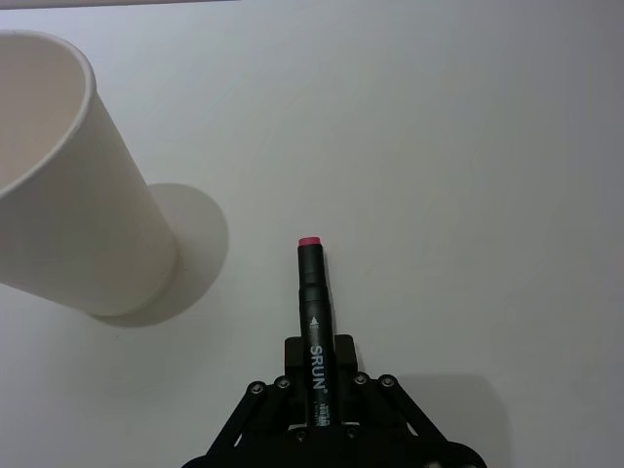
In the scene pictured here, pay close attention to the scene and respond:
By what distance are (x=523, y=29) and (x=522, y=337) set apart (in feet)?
0.781

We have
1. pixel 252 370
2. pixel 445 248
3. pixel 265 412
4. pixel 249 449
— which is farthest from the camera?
pixel 445 248

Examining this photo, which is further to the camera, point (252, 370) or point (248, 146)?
point (248, 146)

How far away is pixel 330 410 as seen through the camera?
0.153 meters

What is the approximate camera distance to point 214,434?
7.18 inches

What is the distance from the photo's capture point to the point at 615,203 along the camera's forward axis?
0.220 m

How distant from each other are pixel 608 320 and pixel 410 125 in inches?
6.21

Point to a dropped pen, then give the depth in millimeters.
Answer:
[314, 292], 176 millimeters

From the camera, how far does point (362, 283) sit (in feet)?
0.690

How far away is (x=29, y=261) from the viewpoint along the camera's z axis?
0.446ft

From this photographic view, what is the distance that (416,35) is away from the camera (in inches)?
11.71

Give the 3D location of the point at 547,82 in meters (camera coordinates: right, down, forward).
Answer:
(0.166, -0.106, 0.265)

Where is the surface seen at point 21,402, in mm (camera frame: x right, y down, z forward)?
(-149, 87, 197)

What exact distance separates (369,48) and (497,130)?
0.117 meters

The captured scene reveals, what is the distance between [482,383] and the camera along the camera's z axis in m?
0.183

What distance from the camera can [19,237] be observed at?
12.3 centimetres

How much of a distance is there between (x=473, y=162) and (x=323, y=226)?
10.4 centimetres

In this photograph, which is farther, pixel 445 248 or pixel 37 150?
pixel 445 248
